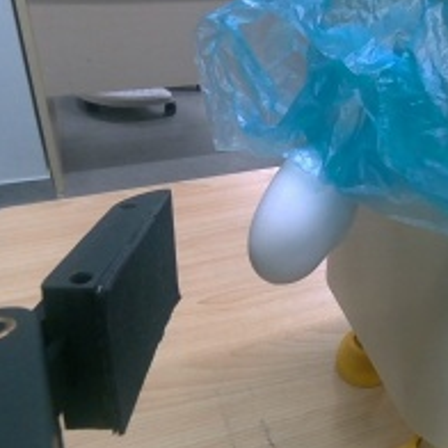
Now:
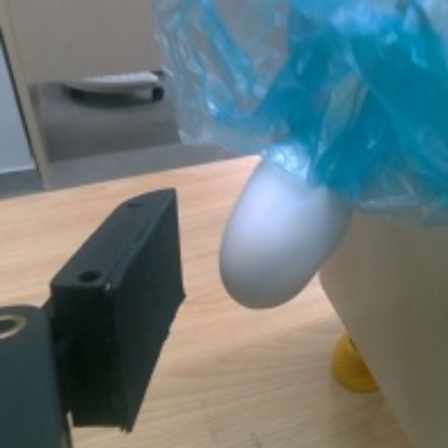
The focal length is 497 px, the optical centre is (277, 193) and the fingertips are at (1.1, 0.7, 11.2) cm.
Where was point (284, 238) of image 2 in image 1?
[297, 224]
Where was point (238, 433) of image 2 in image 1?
[249, 419]
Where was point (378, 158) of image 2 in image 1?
[374, 161]
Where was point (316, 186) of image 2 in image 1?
[327, 183]
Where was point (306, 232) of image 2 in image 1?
[320, 219]
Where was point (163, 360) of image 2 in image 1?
[179, 352]
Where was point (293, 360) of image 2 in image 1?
[300, 356]
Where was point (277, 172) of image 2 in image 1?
[296, 171]
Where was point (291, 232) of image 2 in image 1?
[308, 218]
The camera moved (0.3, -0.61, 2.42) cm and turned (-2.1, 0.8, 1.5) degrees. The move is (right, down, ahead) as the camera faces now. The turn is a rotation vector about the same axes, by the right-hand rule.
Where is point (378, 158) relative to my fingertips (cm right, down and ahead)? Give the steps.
Match in image 1: (374, 161)
Lens distortion: small
With the camera's turn undone = (374, 161) rotated by (2.1, -0.8, -1.5) degrees = (366, 140)
Disparity in y = 140 - 158 = -18 px
Pixels from centre = 140 - 193 = -53 px
Depth = (focal length * move down - pixels from centre * move ahead) / disparity = (497 * (-0.61) - (-53) * 2.42) / (-18) = (-303.17 - (-128.26)) / (-18) = -174.91 / (-18) = 9.7 cm
Right of the camera = (x - centre x) * depth / focal length = (378 - 277) * 9.7 / 497 = 2.0 cm
Down from the camera = (y - centre y) * depth / focal length = (158 - 193) * 9.7 / 497 = -0.7 cm
Offset = (right, down, depth) - fingertips = (2.0, -0.7, 9.7) - (1.1, 0.7, 11.2) = (0.9, -1.4, -1.5) cm
Between the fingers? maybe
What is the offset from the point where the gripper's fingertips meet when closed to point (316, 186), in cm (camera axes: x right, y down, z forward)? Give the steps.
Match in image 1: (327, 183)
Lens distortion: small
With the camera's turn undone = (327, 183) rotated by (2.1, -0.8, -1.5) degrees = (320, 164)
Disparity in y = 164 - 186 = -22 px
Pixels from centre = 164 - 193 = -29 px
Depth = (focal length * move down - pixels from centre * move ahead) / disparity = (497 * (-0.61) - (-29) * 2.42) / (-22) = (-303.17 - (-70.18)) / (-22) = -232.99 / (-22) = 10.6 cm
Right of the camera = (x - centre x) * depth / focal length = (316 - 277) * 10.6 / 497 = 0.8 cm
Down from the camera = (y - centre y) * depth / focal length = (186 - 193) * 10.6 / 497 = -0.1 cm
Offset = (right, down, depth) - fingertips = (0.8, -0.1, 10.6) - (1.1, 0.7, 11.2) = (-0.3, -0.8, -0.6) cm
Between the fingers? yes
